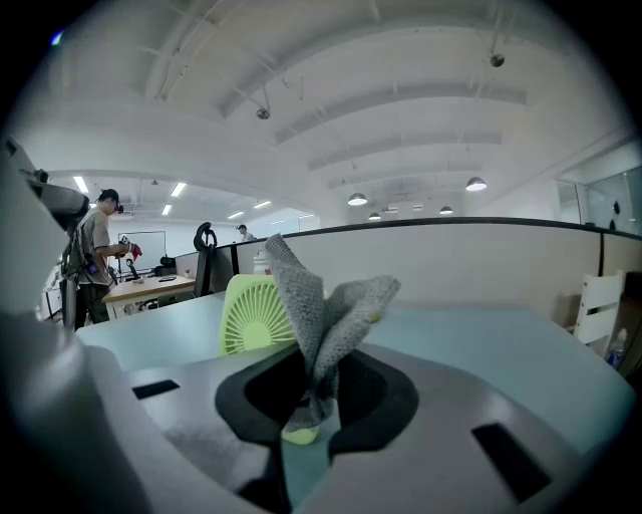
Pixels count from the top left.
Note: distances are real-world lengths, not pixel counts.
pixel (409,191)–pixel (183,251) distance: 8.85 metres
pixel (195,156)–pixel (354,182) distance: 4.59 metres
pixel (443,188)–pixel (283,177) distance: 5.70 metres
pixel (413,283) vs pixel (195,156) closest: pixel (413,283)
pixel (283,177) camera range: 3.68 metres
